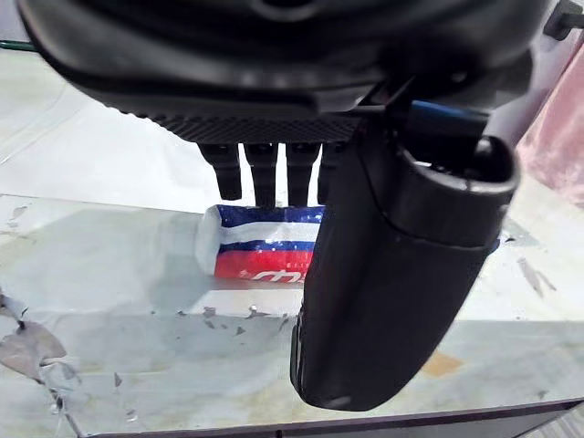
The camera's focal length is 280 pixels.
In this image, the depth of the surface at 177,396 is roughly 17.6 cm.
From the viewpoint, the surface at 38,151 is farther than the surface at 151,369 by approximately 6.4 cm.
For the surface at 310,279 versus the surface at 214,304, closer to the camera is the surface at 310,279.
